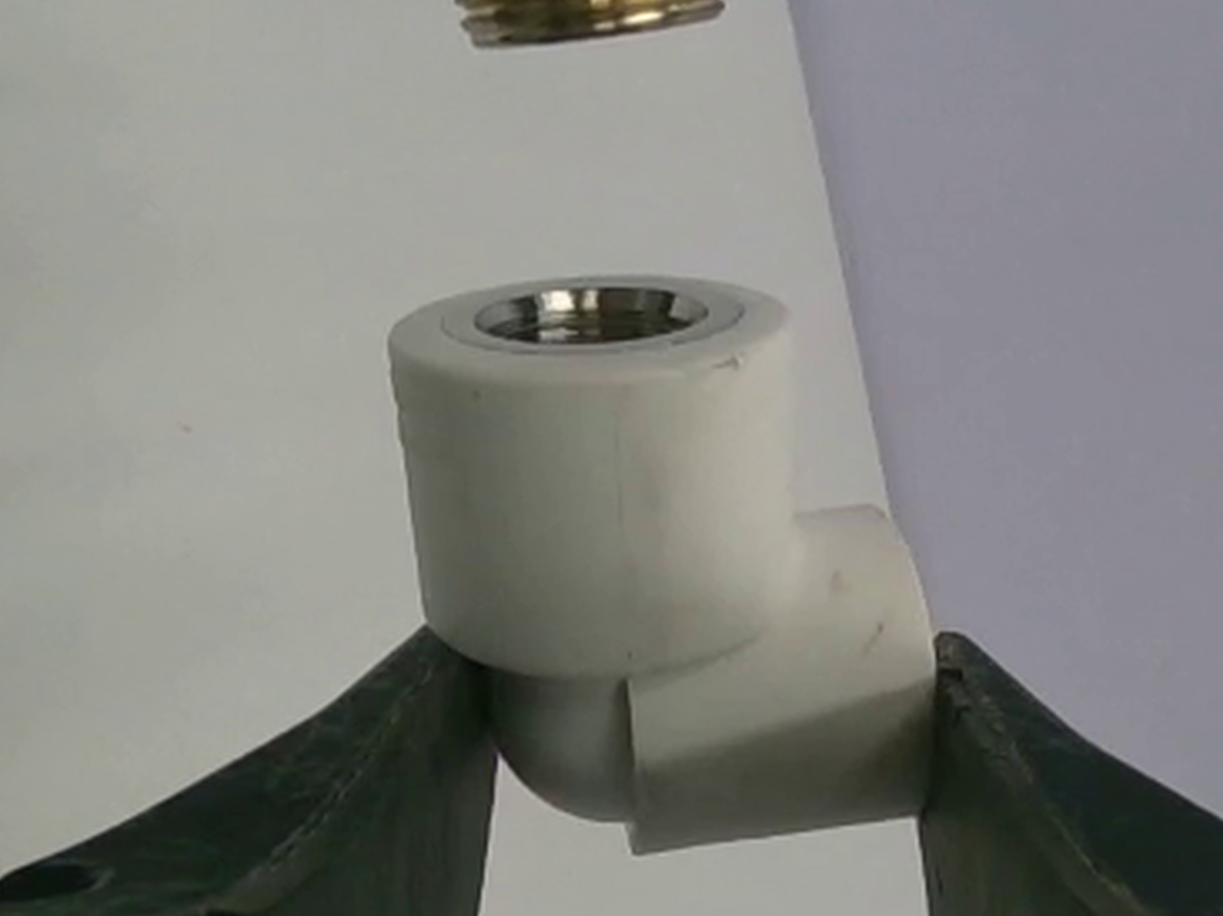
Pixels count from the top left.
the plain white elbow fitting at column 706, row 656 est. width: 4.6 cm
